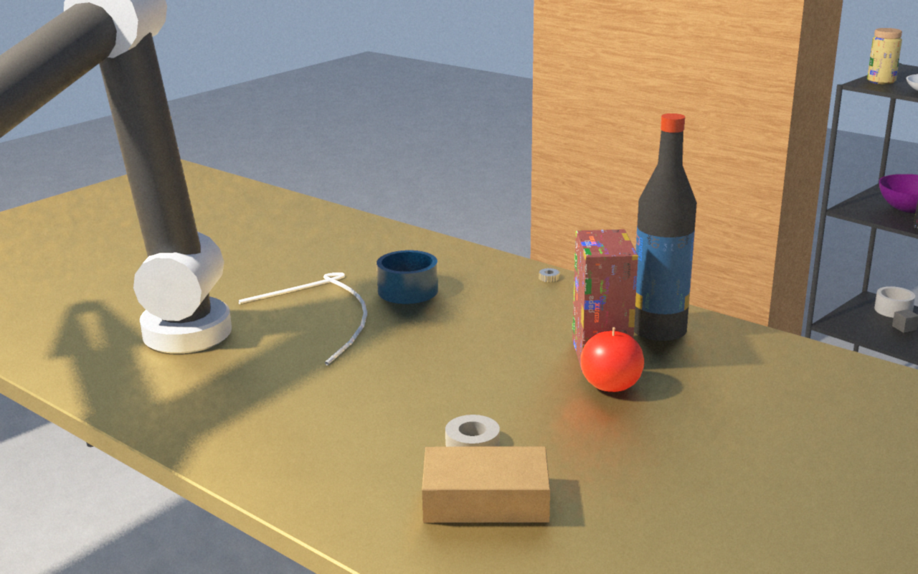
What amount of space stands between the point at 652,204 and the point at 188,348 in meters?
0.643

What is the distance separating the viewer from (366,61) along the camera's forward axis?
287.08 inches

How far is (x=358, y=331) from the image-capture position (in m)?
1.513

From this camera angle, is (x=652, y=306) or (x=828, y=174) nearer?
(x=652, y=306)

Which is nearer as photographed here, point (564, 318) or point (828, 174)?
point (564, 318)

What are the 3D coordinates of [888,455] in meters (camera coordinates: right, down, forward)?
(0.478, 0.188, 1.219)

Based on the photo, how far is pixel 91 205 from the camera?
6.628ft

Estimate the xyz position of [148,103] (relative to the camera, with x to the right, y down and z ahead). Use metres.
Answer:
(-0.387, -0.228, 1.363)

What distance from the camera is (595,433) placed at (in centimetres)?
127.2

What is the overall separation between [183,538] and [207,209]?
3.166 feet

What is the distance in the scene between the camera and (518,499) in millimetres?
1104

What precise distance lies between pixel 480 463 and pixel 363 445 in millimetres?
172

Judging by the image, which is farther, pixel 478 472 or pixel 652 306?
pixel 652 306

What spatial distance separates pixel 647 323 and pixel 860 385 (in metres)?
0.282

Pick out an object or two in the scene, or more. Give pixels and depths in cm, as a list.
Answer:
- box (603, 285): 136.0 cm
- gear (549, 275): 166.9 cm

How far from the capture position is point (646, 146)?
3290 millimetres

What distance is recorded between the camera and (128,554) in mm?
2535

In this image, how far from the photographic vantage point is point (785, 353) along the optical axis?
1447mm
